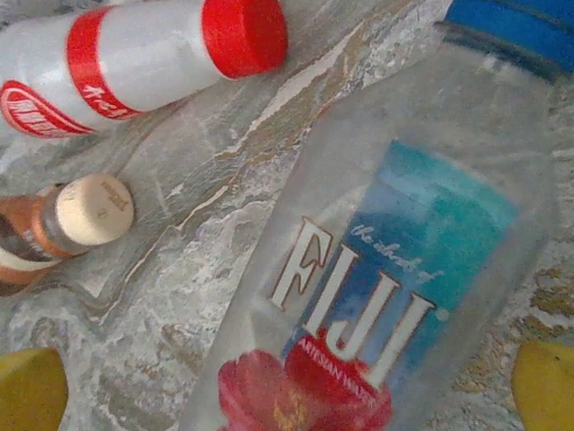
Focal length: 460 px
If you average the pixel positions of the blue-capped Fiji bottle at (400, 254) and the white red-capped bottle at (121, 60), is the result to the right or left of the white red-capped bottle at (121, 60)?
right
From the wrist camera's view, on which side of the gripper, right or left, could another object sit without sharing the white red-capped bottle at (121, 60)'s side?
right
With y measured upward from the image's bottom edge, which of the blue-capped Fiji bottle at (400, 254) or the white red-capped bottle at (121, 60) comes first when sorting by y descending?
the white red-capped bottle
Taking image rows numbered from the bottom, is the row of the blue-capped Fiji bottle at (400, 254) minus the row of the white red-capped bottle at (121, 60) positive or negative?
negative
